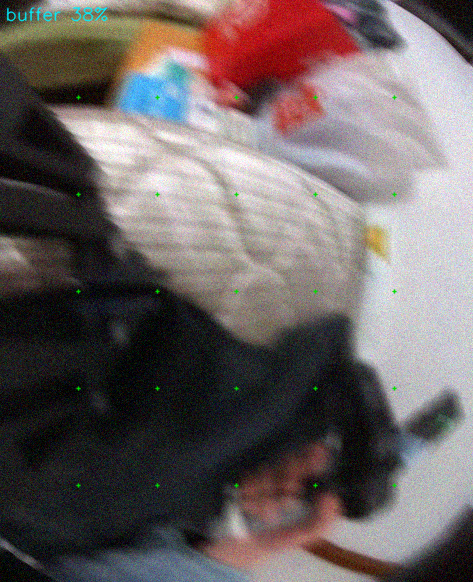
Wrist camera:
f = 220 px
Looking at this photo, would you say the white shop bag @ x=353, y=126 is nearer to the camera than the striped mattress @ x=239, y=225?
No.
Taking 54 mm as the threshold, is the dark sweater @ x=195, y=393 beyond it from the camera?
Yes.
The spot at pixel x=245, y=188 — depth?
~154 mm.
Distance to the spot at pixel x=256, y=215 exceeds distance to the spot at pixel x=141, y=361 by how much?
~44 mm.
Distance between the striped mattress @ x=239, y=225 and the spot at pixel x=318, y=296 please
~131 mm.
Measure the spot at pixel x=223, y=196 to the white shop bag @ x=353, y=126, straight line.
~241 mm.
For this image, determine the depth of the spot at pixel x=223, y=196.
~145 mm.
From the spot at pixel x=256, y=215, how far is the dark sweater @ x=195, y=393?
~134 mm.
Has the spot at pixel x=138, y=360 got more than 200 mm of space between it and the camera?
No.
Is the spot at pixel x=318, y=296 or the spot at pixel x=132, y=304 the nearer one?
The spot at pixel x=132, y=304.
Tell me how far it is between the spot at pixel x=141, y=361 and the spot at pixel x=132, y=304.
~49 mm.
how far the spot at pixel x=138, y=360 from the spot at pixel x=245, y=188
~139 mm.
